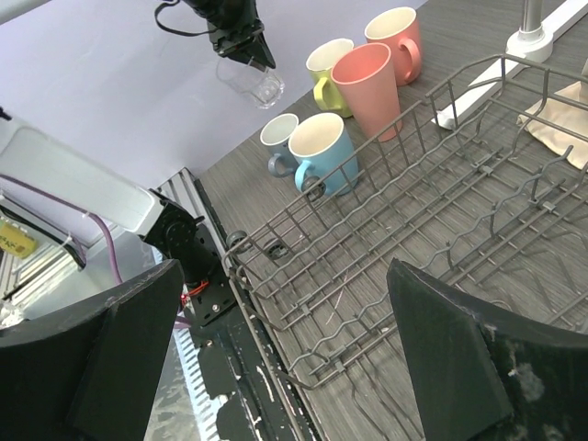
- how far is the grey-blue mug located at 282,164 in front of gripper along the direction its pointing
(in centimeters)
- 35.9 centimeters
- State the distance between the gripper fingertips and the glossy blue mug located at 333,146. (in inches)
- 13.6 inches
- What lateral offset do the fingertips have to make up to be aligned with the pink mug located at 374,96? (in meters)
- right 0.120 meters
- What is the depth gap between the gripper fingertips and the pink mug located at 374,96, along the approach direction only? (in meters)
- 0.374 meters
